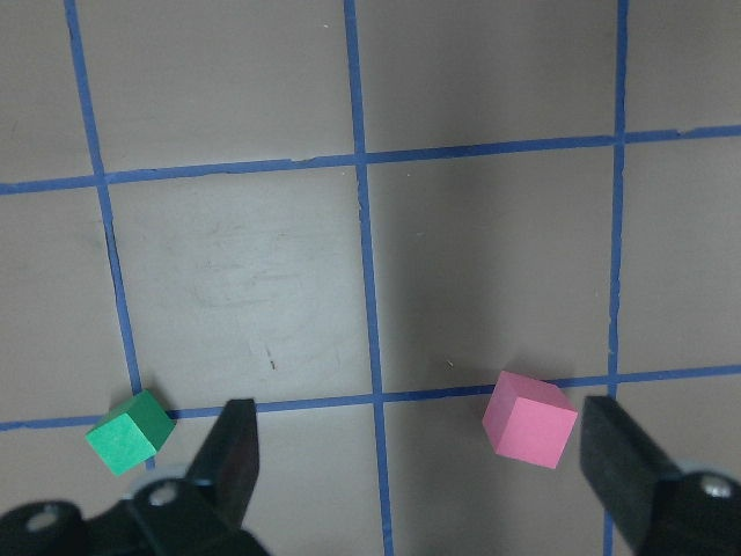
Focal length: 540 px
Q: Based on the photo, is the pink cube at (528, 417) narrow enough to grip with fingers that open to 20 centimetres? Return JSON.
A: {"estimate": true}
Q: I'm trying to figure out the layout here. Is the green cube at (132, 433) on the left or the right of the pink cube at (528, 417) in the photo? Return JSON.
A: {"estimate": "left"}
